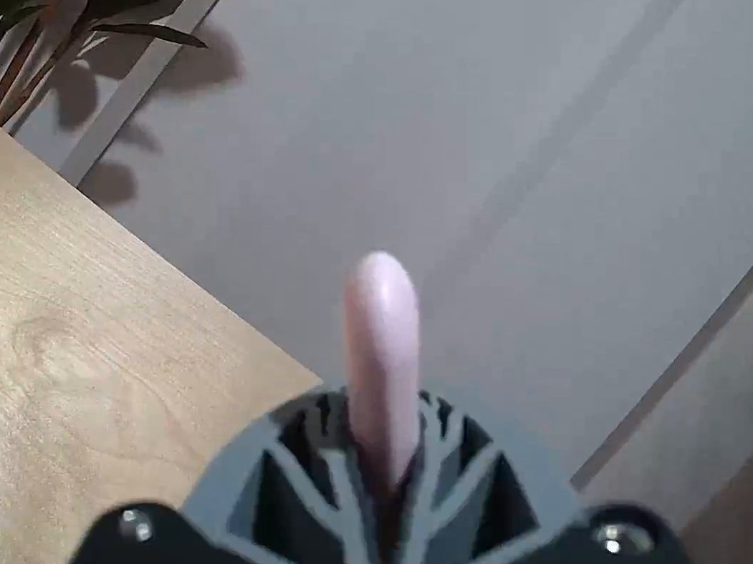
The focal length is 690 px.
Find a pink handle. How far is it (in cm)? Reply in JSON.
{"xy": [382, 358], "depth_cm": 10.0}
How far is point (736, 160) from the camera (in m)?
1.627
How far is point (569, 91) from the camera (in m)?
1.731
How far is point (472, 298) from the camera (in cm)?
169.3
